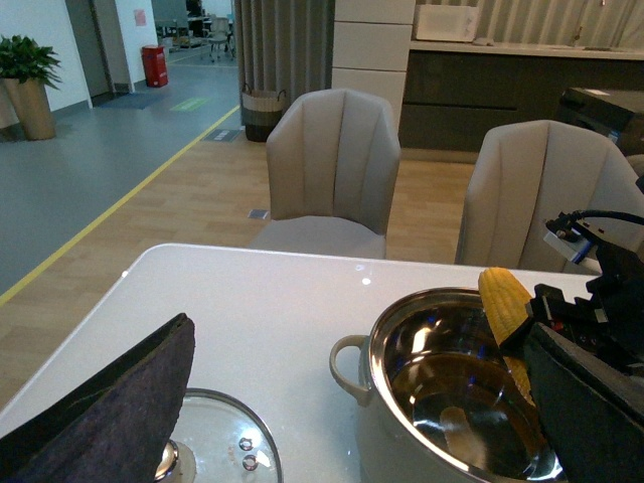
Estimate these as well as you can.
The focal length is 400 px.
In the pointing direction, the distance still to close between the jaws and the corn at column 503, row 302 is 205 mm.
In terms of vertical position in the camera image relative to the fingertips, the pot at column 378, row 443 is further down.
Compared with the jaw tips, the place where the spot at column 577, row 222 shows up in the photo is higher.
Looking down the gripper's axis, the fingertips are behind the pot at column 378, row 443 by 153 mm.
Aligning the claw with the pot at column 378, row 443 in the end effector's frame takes 45 mm right and 273 mm down.
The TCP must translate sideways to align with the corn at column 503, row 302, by 153 mm right.
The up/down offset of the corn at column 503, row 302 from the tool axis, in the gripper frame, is 150 mm down.
